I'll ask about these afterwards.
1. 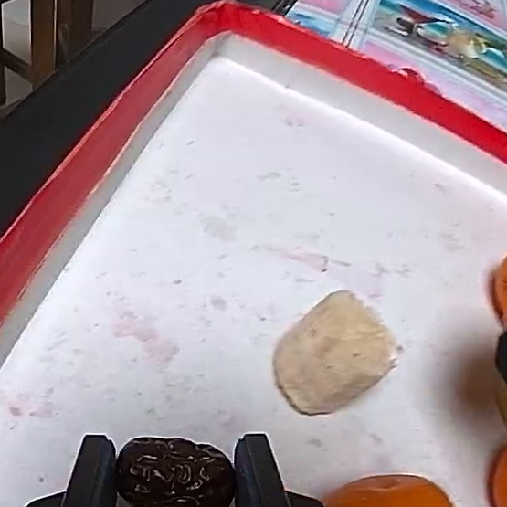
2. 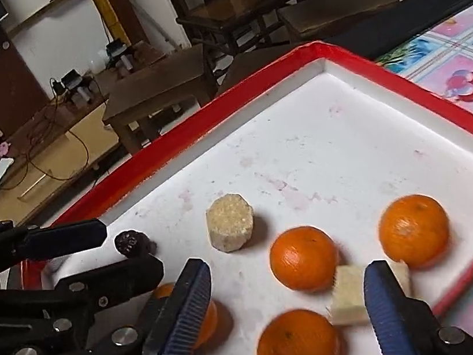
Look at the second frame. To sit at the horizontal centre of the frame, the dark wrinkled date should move right.
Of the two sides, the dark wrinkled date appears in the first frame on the left.
